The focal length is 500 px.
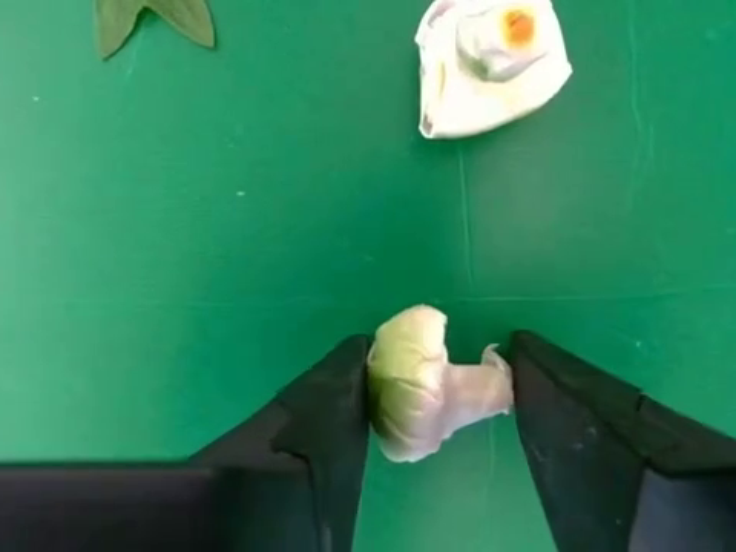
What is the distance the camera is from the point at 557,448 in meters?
0.081

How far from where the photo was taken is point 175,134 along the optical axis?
0.112 meters

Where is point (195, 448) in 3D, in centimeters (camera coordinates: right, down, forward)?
(-4.1, 4.1, 12.1)

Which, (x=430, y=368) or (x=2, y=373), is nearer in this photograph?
(x=430, y=368)

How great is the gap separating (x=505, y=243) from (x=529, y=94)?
3.1 centimetres

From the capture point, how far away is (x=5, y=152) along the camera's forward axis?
11.5 centimetres

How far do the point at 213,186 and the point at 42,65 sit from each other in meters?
0.047

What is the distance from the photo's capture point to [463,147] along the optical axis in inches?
4.31

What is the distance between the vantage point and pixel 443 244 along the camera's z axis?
11.2 cm

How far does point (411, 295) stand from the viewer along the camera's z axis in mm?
113

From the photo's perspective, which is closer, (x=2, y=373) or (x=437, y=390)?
(x=437, y=390)

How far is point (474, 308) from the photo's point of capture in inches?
4.42

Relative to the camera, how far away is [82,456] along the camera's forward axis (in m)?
0.122

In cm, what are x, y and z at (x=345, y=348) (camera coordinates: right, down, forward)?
(-0.4, 1.4, 9.6)

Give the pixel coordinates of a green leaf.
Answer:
(186,16)

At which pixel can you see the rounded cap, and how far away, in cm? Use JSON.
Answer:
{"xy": [391, 382], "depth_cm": 9.5}

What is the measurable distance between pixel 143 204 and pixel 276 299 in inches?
1.46

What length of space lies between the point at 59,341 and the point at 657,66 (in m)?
0.150
